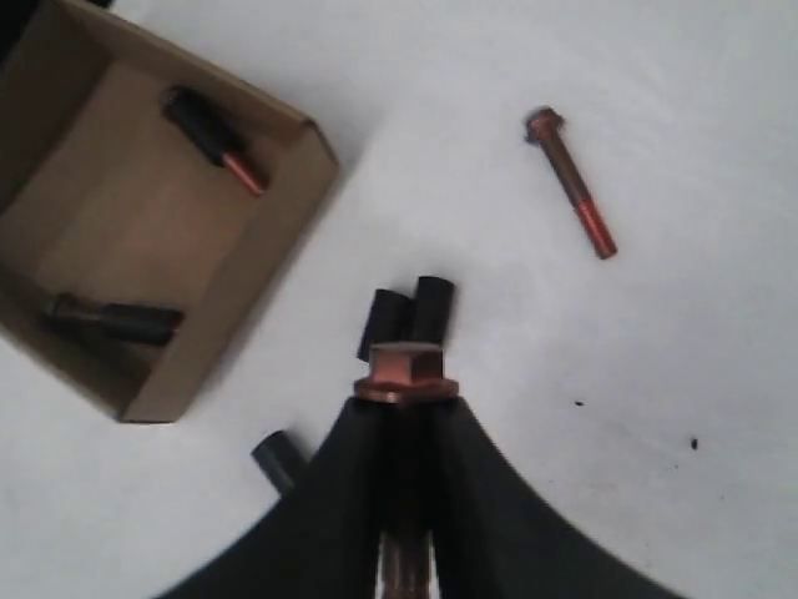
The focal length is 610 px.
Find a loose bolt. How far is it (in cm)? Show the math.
Location: (570, 184)
Opposite edges: (536, 110), (596, 254)
Size in pixels = √((596 - 536)² + (254 - 110)²) = 156 px
Actual size ≈ 7.9 cm
Depth = focal length · actual size / size in pixels = 610 · 7.9 / 156 = 30.9 cm
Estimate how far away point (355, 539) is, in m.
0.071
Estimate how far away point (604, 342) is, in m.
0.291
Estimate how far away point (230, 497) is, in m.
0.295
